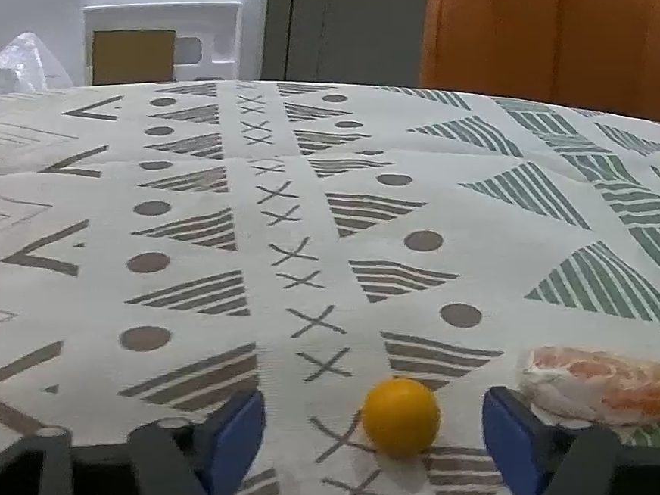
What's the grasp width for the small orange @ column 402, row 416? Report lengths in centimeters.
2.5
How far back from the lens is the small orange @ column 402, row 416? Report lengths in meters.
0.167
